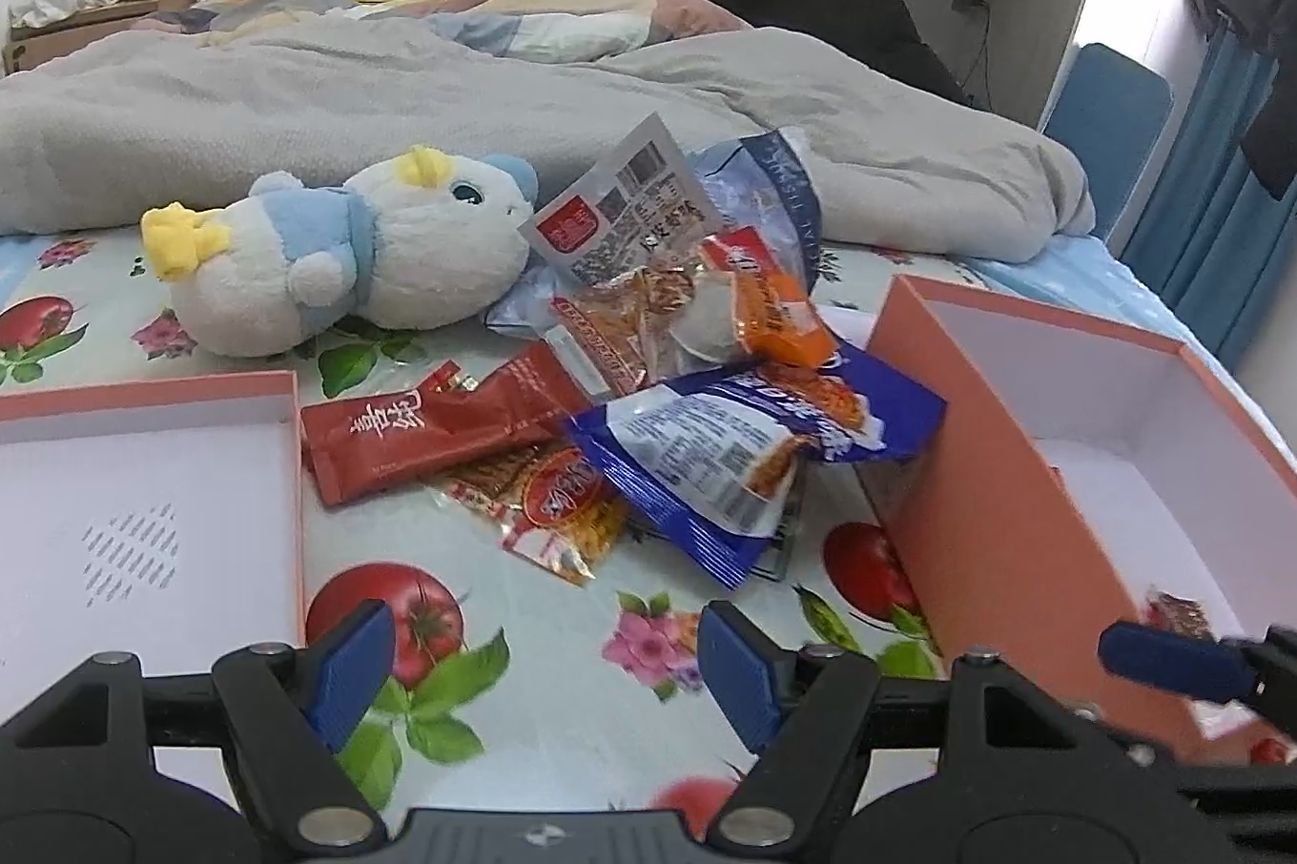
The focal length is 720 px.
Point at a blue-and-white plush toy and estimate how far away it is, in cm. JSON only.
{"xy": [419, 243], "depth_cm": 39.2}
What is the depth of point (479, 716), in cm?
26.9
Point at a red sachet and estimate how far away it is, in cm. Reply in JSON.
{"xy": [366, 445], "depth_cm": 35.1}
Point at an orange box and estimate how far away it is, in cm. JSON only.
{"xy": [1092, 471], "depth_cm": 44.9}
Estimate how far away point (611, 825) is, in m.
0.060
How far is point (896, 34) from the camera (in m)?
0.973
